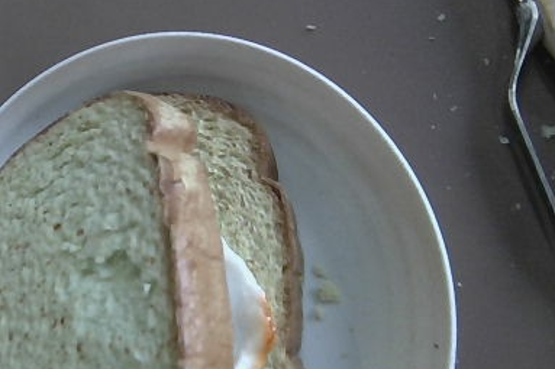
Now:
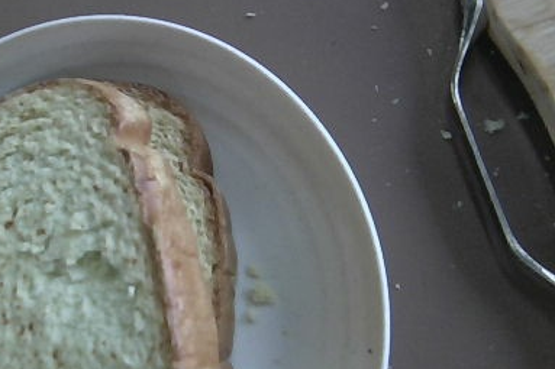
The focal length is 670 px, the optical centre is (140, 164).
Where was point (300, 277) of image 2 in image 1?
[365, 276]
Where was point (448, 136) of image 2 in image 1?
[506, 142]
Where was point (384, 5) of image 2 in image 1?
[441, 16]
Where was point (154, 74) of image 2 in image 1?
[220, 86]
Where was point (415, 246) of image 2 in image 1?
[475, 246]
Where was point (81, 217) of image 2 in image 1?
moved
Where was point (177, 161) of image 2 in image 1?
[246, 168]
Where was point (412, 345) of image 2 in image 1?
[474, 339]
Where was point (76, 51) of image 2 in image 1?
[145, 66]
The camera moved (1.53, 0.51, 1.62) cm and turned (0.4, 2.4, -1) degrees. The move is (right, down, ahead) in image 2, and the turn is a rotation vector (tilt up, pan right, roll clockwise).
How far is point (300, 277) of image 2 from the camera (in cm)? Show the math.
Same point in image 1: (365, 276)
Lens distortion: small
Without the rotation = (365, 276) rotated by (-0.4, -2.4, 1) degrees = (332, 283)
Shift in x = 332 - 300 = 32 px
Pixels from centre = 332 - 140 = 192 px
Depth = (focal length × move right - pixels from centre × move ahead) / shift = (670 × 1.53 - 192 × 1.62) / 32 = (1025.1 - 311.04) / 32 = 714.06 / 32 = 22.3 cm
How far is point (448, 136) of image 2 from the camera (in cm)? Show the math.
Same point in image 1: (506, 142)
Lens distortion: small
Without the rotation = (506, 142) rotated by (-0.4, -2.4, 1) degrees = (471, 153)
Shift in x = 471 - 448 = 23 px
Pixels from centre = 471 - 140 = 331 px
Depth = (focal length × move right - pixels from centre × move ahead) / shift = (670 × 1.53 - 331 × 1.62) / 23 = (1025.1 - 536.22) / 23 = 488.88 / 23 = 21.3 cm
